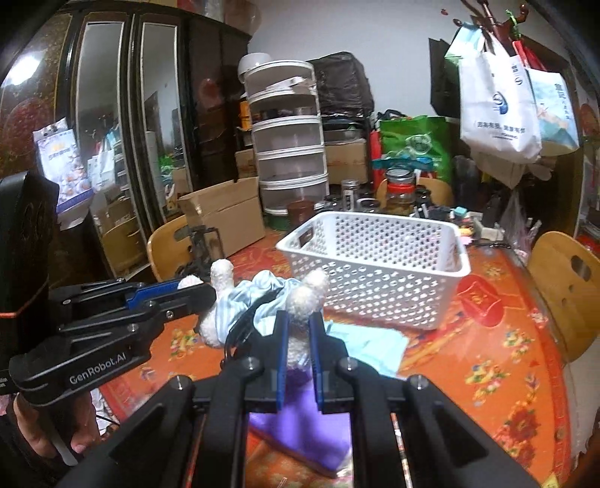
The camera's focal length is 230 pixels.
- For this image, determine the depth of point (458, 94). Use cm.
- 62.9cm.
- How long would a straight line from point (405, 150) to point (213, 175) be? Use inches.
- 39.4in.
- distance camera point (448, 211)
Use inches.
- 25.0in.
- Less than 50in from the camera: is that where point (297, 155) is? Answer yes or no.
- Yes.
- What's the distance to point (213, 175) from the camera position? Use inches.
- 44.8in.
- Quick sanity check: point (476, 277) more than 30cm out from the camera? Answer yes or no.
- Yes.
